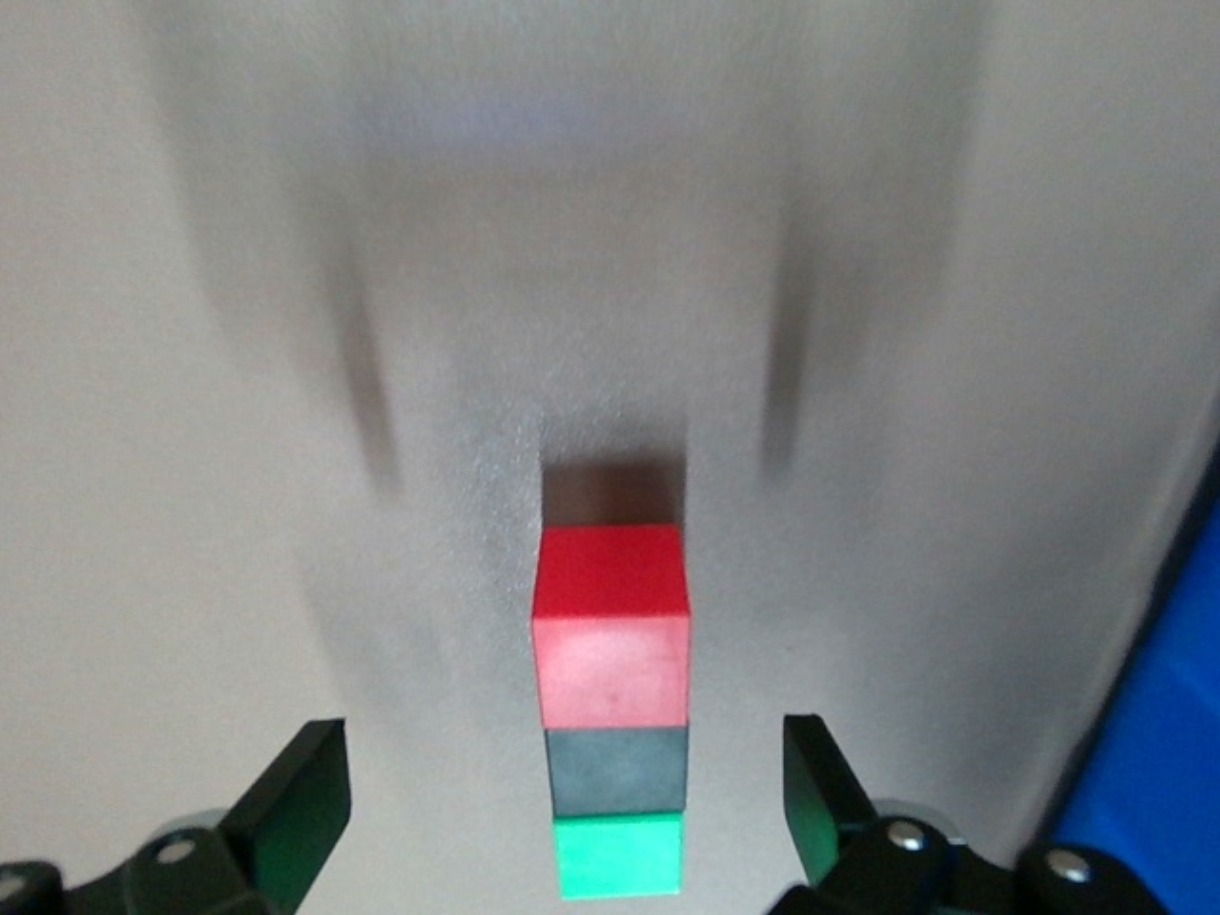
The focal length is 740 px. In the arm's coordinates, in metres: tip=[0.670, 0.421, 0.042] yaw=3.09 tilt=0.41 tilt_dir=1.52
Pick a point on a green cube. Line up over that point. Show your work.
Green cube: pixel (612, 856)
Going straight down, the gripper lands at: (567, 701)
Error right in the picture ≈ 0.010 m
Error up in the picture ≈ -0.058 m
Picture right, in the arm's axes = (cos(yaw), sin(yaw)) = (cos(3.09), sin(3.09)) = (-0.999, 0.052)
Picture up, in the arm's axes = (-sin(yaw), cos(yaw)) = (-0.052, -0.999)
Move = error right × picture right + error up × picture up = 0.010 × (-0.999, 0.052) + (-0.058) × (-0.052, -0.999) = (-0.007, 0.058) m
Target = tip + move = (0.670, 0.421) + (-0.007, 0.058) = (0.663, 0.479) m
Distance to move = √((-0.007)² + 0.058²) = 0.058 m
Lined up to begin with (within 0.02 m)? 0.058 ≥ 0.02, so no
